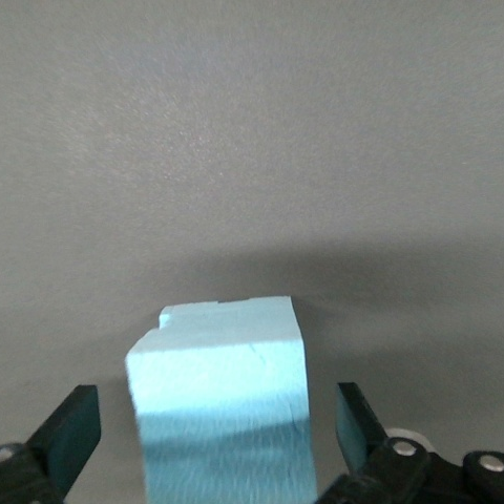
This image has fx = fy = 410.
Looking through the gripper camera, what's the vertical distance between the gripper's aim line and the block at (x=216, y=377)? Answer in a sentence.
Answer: Measured in the wrist cam image, the block at (x=216, y=377)'s vertical distance from the end effector's aim line is 28 millimeters up.
